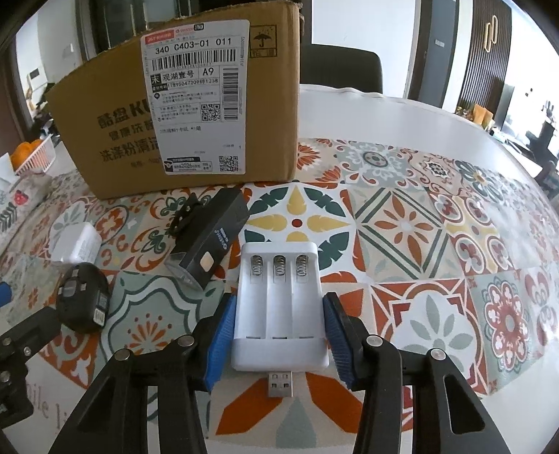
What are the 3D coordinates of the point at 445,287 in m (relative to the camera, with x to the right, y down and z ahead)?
(0.123, 0.043, 0.128)

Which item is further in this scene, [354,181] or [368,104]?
[368,104]

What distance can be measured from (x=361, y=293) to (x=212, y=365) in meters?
0.100

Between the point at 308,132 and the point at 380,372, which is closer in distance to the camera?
the point at 380,372

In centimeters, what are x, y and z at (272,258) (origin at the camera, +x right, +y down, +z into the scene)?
(-0.4, 1.9, 13.3)

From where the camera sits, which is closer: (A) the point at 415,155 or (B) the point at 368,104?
(A) the point at 415,155

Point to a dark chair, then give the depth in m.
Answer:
[343, 69], 0.547 m

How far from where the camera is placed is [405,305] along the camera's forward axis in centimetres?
12.3

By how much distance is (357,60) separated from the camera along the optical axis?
52.5 cm

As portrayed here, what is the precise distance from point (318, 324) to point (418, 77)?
153.31 inches

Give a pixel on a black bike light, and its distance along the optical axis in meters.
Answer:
(211, 238), 0.136 meters

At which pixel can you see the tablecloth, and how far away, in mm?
(440, 245), 153 mm

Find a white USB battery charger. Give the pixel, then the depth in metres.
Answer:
(280, 311), 0.115 metres

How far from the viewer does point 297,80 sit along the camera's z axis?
0.429ft

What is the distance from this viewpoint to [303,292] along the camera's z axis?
4.77 inches

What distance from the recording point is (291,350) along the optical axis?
0.094 m

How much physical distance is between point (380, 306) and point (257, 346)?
0.079 m

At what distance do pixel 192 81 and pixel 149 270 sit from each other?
0.459ft

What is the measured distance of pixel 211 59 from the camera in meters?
0.112

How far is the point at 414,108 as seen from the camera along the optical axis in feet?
1.335

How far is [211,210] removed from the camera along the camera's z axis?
0.473ft
